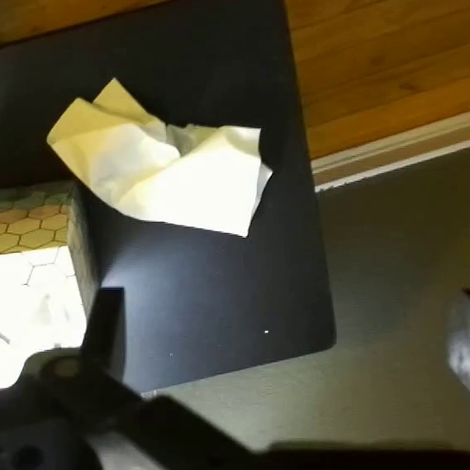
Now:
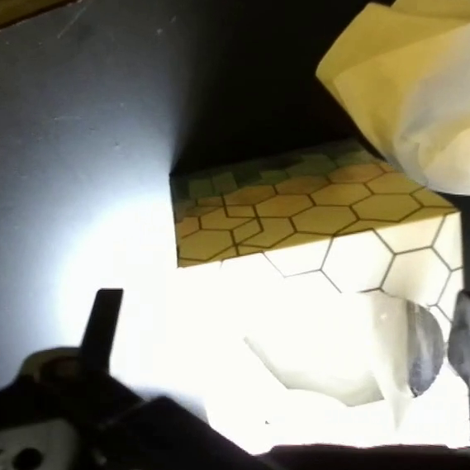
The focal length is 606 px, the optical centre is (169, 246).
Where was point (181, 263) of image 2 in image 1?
out of view
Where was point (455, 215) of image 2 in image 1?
[65, 247]
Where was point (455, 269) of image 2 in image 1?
[69, 276]
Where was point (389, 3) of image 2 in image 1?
[91, 99]
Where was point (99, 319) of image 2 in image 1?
on the gripper
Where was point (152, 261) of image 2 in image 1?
out of view
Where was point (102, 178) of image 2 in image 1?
out of view
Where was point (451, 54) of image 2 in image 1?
[113, 141]
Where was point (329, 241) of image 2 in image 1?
out of view
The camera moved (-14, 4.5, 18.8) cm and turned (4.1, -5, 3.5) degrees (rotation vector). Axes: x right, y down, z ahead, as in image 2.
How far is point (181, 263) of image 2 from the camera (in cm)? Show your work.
Match in image 1: out of view, so can't triangulate
Depth ≈ 23.6 cm
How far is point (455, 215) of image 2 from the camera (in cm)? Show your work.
Match in image 1: (65, 247)
Lens distortion: small
With the camera's turn undone = (65, 247) rotated by (-4.1, 5, -3.5) degrees = (120, 295)
Shift in x = 120 - 455 = -335 px
Pixels from centre = 120 - 169 = -49 px
Depth = (focal length * move right - pixels from centre * move ahead) / shift = (606 * (-14) - (-49) * 18.8) / (-335) = (-8484 - (-921.2)) / (-335) = -7562.8 / (-335) = 22.6 cm
